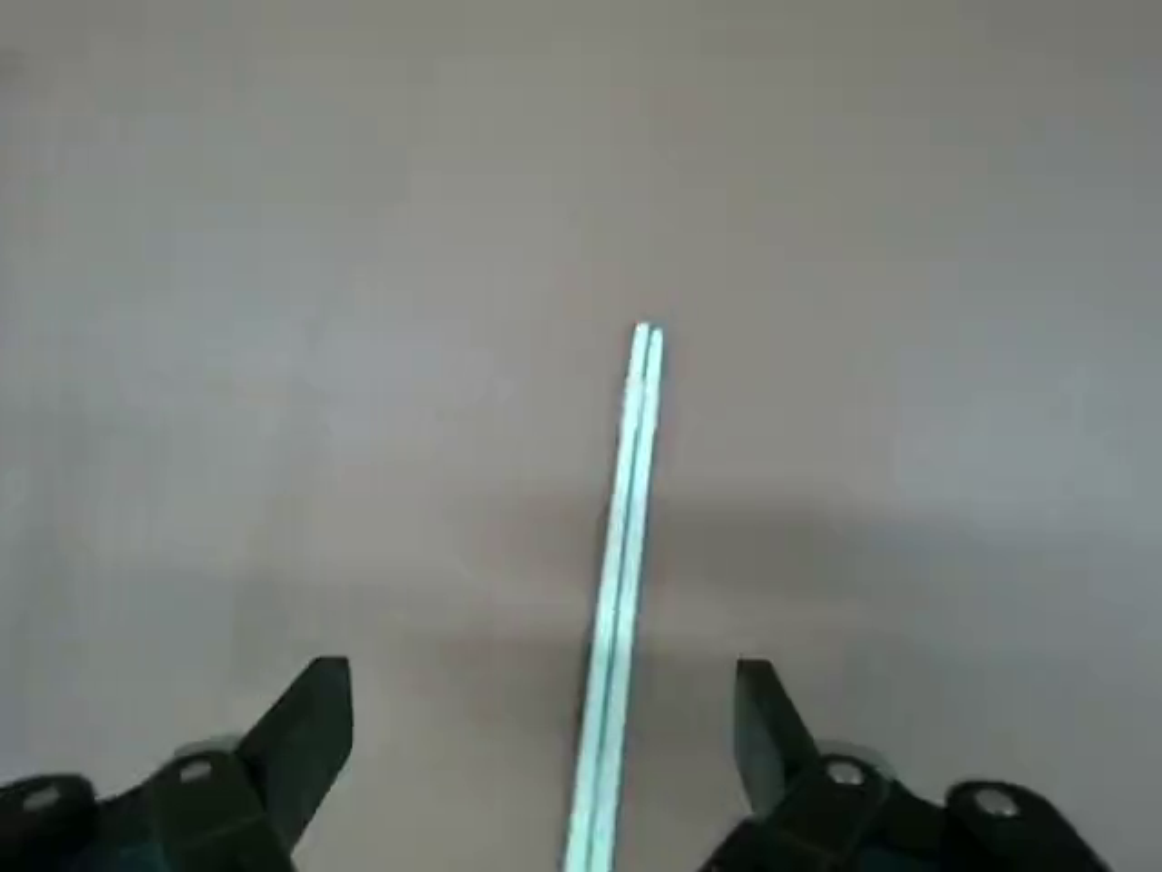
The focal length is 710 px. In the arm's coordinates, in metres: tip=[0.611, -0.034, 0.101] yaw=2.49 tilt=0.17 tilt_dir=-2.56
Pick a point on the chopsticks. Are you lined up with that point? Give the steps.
Chopsticks: at (618, 584)
Spot straight below the gripper: (550, 594)
Offset right in the image: about 0.024 m
Offset up in the image: about 0.005 m
Image right, in the arm's axes = (cos(yaw), sin(yaw)) = (cos(2.49), sin(2.49)) = (-0.795, 0.606)
Image up, in the arm's axes = (-sin(yaw), cos(yaw)) = (-0.606, -0.795)
Move = offset right * image right + offset up * image up = 0.024 * (-0.795, 0.606) + 0.005 * (-0.606, -0.795) = (-0.022, 0.011) m
New position = tip + move = (0.611, -0.034) + (-0.022, 0.011) = (0.589, -0.023) m
Distance to move = sqrt((-0.022)^2 + 0.011^2) = 0.025 m
Lined up (within 0.02 m)? 0.025 >= 0.02, so no
